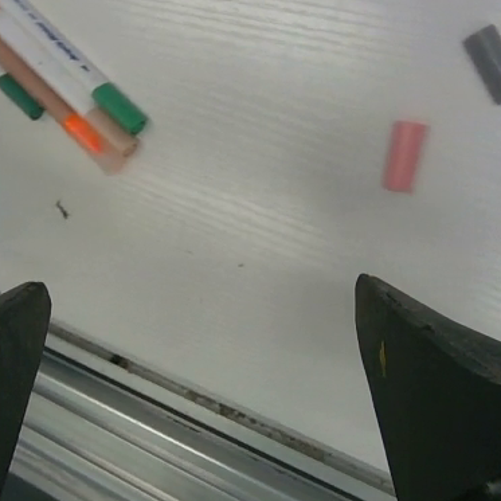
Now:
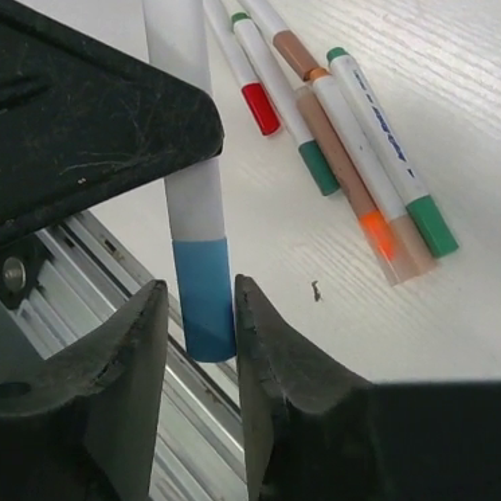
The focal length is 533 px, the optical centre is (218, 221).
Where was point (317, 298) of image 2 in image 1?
[66, 216]
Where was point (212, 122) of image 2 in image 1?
moved
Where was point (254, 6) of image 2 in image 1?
out of view
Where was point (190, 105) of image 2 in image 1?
moved
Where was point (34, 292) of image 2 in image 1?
out of view
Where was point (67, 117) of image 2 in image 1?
moved
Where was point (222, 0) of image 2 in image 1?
out of view
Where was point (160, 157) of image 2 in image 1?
moved
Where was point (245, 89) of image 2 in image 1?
out of view
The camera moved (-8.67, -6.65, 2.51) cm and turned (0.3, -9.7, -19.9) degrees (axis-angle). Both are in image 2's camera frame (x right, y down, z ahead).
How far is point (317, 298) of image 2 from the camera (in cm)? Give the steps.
In image 1: (66, 216)
Lens distortion: small
Without the rotation = (66, 216) rotated by (-0.3, 9.7, 19.9) degrees = (168, 184)
Shift in x = 168 - 317 = -149 px
Pixels from centre = 168 - 218 = -50 px
Depth = (focal length · move right - pixels from centre · move ahead) / shift = (533 · (-8.67) - (-50) · 2.51) / (-149) = (-4621.11 - (-125.5)) / (-149) = -4495.61 / (-149) = 30.2 cm
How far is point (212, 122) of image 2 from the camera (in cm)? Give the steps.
In image 1: it moved, so can't triangulate
Estimated depth ≈ 11.1 cm
